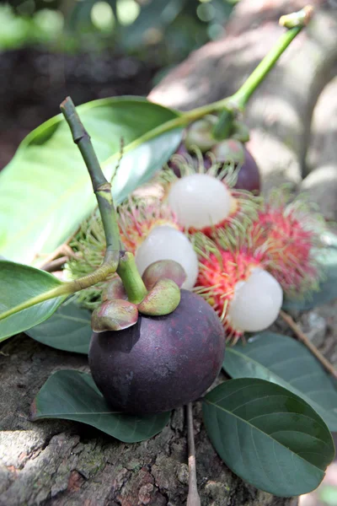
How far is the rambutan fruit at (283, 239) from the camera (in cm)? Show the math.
Edges: (286, 195), (287, 296)
Physical size ≈ 5.0 cm
Size in the image = √((287 − 286)² + (296 − 195)²) = 101 px
Focal length ≈ 960 px
Depth = focal length × physical size / size in the image = 960 × 5.0 / 101 = 47.5 cm
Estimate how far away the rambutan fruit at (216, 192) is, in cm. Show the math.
Edges: (164, 198), (257, 198)
Physical size ≈ 4.5 cm
Size in the image = 257 − 164 = 93 px
Depth = focal length × physical size / size in the image = 960 × 4.5 / 93 = 46.5 cm
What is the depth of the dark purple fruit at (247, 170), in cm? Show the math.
Edges: (245, 147), (236, 188)
Physical size ≈ 2.2 cm
Size in the image = √((245 − 236)² + (188 − 147)²) = 42 px
Depth = focal length × physical size / size in the image = 960 × 2.2 / 42 = 50.3 cm
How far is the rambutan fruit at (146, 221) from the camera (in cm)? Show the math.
Edges: (121, 240), (170, 212)
Physical size ≈ 2.7 cm
Size in the image = √((170 − 121)² + (240 − 212)²) = 56 px
Depth = focal length × physical size / size in the image = 960 × 2.7 / 56 = 46.3 cm
